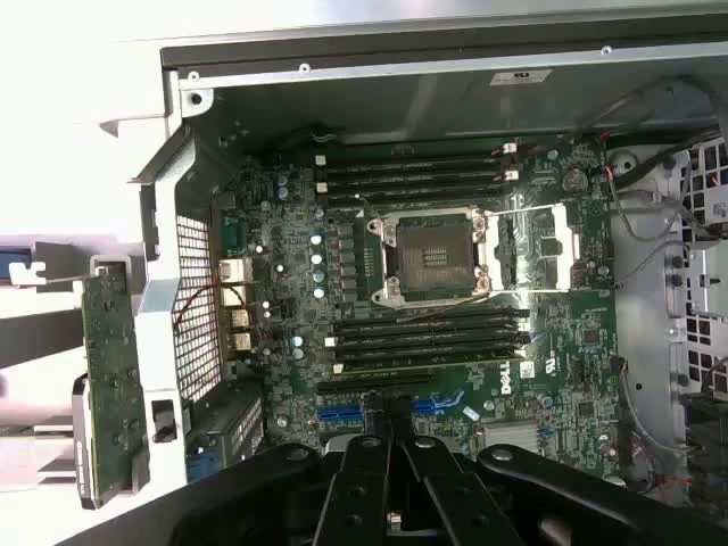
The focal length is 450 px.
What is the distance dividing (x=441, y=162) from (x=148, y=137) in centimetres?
21.7

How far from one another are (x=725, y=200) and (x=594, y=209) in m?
0.09

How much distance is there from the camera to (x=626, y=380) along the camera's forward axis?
1.073ft

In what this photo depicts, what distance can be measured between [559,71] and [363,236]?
17.2 centimetres

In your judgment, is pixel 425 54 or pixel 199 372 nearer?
pixel 425 54

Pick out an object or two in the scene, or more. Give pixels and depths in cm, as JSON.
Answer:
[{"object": "motherboard", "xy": [286, 283], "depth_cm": 35.0}, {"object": "gpu", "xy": [113, 381], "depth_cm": 30.7}, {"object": "open CPU socket", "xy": [431, 257], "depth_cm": 34.9}]

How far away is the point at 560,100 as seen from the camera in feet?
0.91

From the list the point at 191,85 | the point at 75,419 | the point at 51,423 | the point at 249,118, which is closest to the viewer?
the point at 191,85

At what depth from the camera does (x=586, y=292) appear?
1.165 feet

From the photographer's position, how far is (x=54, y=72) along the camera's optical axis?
20.0cm

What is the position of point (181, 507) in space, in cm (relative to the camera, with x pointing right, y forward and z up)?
(-3.4, 8.2, -4.2)

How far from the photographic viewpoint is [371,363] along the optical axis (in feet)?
1.15

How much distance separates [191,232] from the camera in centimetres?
27.7

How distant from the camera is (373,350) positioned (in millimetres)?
350

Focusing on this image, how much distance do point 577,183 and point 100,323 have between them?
1.188 ft

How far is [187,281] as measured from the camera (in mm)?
262

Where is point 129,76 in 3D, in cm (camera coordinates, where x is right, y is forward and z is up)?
(-10.4, 19.7, 9.0)

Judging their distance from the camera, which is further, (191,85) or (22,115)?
(22,115)
